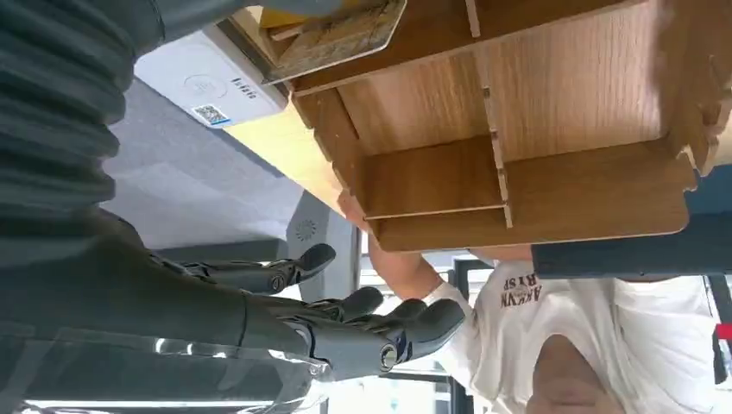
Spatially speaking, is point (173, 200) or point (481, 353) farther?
point (173, 200)

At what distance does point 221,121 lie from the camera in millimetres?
325

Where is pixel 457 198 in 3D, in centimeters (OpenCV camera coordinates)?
(6.0, -0.7, 24.9)

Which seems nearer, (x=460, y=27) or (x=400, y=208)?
(x=460, y=27)

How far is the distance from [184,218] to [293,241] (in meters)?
1.84

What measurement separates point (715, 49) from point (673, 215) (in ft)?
0.32

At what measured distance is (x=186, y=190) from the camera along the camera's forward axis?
2389mm

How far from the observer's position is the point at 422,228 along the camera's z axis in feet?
0.92

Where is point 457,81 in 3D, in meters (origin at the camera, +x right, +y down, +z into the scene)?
(0.057, -0.080, 0.232)

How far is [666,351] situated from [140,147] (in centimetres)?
216.7

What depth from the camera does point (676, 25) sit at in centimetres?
18.6

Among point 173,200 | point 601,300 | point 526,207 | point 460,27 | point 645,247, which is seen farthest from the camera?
point 173,200

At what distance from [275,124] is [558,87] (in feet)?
0.87

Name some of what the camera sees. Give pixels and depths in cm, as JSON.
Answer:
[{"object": "white flat sensor", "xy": [207, 84], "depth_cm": 28.0}, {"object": "tray", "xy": [535, 129], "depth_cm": 24.9}, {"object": "flat card", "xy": [341, 33], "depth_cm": 15.6}]

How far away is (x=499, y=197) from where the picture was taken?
0.24 metres

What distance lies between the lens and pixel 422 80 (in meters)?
0.23

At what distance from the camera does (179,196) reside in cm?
247.2

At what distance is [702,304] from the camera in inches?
21.58
